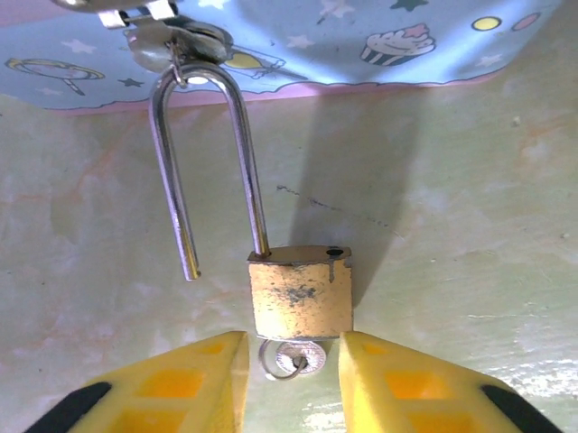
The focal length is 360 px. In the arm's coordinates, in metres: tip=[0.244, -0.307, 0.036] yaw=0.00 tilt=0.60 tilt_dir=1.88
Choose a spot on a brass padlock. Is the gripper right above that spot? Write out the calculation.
Brass padlock: pixel (300, 296)
Where the gripper would land: (296, 323)
Offset right in the picture ≈ 0.002 m
Offset up in the picture ≈ 0.008 m
Picture right, in the arm's axes = (cos(yaw), sin(yaw)) = (cos(0.00), sin(0.00)) = (1.000, 0.000)
Picture up, in the arm's axes = (-sin(yaw), cos(yaw)) = (0.000, 1.000)
Move = offset right · picture right + offset up · picture up = 0.002 · (1.000, 0.000) + 0.008 · (0.000, 1.000) = (0.002, 0.008) m
Target = tip + move = (0.244, -0.307) + (0.002, 0.008) = (0.246, -0.299) m
Length of the move = √(0.002² + 0.008²) = 0.008 m
Lined up (within 0.02 m)? 0.008 < 0.02, so yes
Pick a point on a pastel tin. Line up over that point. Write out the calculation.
Pastel tin: pixel (361, 36)
Where the gripper would land: (296, 323)
Offset right in the picture ≈ 0.019 m
Offset up in the picture ≈ 0.070 m
Picture right, in the arm's axes = (cos(yaw), sin(yaw)) = (cos(0.00), sin(0.00)) = (1.000, 0.000)
Picture up, in the arm's axes = (-sin(yaw), cos(yaw)) = (0.000, 1.000)
Move = offset right · picture right + offset up · picture up = 0.019 · (1.000, 0.000) + 0.070 · (0.000, 1.000) = (0.019, 0.070) m
Target = tip + move = (0.244, -0.307) + (0.019, 0.070) = (0.263, -0.237) m
Length of the move = √(0.019² + 0.070²) = 0.073 m
Lined up before moving (within 0.02 m)? 0.073 ≥ 0.02, so no
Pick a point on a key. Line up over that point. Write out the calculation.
Key: pixel (301, 359)
Where the gripper would land: (296, 323)
Offset right in the picture ≈ -0.001 m
Offset up in the picture ≈ -0.015 m
Picture right, in the arm's axes = (cos(yaw), sin(yaw)) = (cos(0.00), sin(0.00)) = (1.000, 0.000)
Picture up, in the arm's axes = (-sin(yaw), cos(yaw)) = (0.000, 1.000)
Move = offset right · picture right + offset up · picture up = -0.001 · (1.000, 0.000) + (-0.015) · (0.000, 1.000) = (-0.001, -0.015) m
Target = tip + move = (0.244, -0.307) + (-0.001, -0.015) = (0.243, -0.322) m
Length of the move = √((-0.001)² + (-0.015)²) = 0.015 m
Lined up before moving (within 0.02 m)? 0.015 < 0.02, so yes
